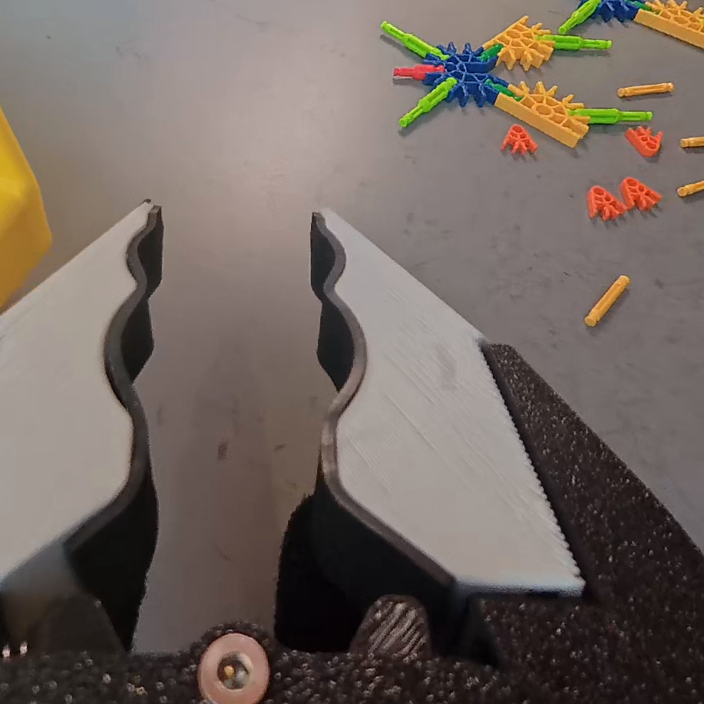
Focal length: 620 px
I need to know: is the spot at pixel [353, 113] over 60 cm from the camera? No
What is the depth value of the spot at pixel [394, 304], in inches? 4.2 in
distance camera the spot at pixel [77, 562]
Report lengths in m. 0.065 m
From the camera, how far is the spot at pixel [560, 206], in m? 0.250 m
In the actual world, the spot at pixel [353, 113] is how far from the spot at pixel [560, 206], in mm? 90 mm
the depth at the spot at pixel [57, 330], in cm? 9.1 cm
